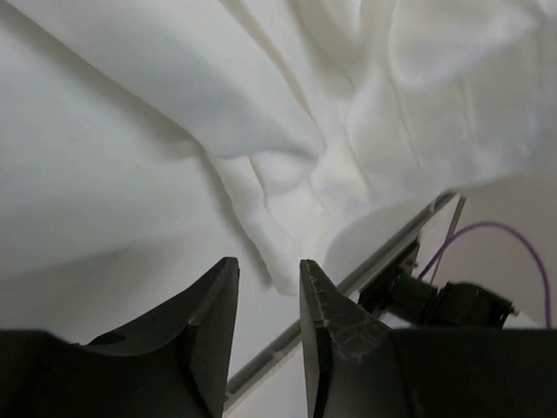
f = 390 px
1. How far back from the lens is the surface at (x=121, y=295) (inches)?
That's 7.1 inches.
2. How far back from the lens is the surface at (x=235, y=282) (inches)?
That's 5.5 inches.
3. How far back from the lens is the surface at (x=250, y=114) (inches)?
That's 6.3 inches.
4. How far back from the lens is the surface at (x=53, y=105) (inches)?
That's 5.1 inches.
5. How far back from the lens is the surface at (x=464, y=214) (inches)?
That's 29.9 inches.
